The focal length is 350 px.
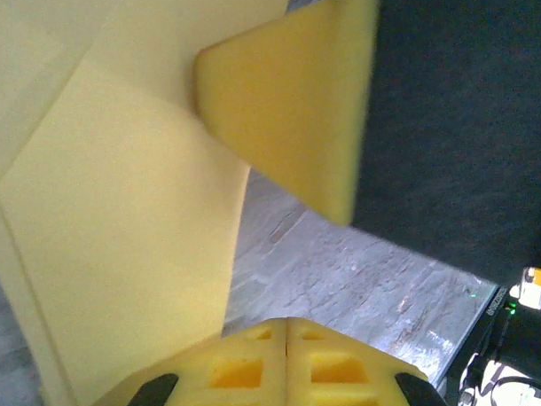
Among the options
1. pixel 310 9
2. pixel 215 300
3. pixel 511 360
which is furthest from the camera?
pixel 511 360

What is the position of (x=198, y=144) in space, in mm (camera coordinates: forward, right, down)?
(78, -16, -13)

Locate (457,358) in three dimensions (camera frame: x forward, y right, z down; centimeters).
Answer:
(28.3, 15.6, 13.0)

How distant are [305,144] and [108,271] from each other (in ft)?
0.155

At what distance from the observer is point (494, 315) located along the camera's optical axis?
0.314 m

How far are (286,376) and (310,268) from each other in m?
0.057

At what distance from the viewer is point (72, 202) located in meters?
0.064

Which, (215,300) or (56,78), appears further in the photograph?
(215,300)

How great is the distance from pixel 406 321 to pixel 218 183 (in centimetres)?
15.3

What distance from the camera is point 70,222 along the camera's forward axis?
6.4 cm

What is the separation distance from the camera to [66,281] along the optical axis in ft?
0.215

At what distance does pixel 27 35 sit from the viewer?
54mm

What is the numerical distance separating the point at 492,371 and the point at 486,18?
375 millimetres

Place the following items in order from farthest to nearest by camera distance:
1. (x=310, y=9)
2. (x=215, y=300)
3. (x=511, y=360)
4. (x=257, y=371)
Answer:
(x=511, y=360)
(x=215, y=300)
(x=257, y=371)
(x=310, y=9)

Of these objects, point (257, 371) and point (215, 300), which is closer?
point (257, 371)

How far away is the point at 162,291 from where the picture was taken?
80 mm

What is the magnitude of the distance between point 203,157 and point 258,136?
22 millimetres

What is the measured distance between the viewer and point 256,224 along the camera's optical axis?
0.315 feet

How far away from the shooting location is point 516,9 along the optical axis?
0.132ft

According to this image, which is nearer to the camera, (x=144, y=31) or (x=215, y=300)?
(x=144, y=31)

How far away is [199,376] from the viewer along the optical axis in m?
0.063

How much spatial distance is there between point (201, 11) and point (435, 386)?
11.77 inches

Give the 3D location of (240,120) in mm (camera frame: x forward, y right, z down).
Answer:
(64, -5, -15)
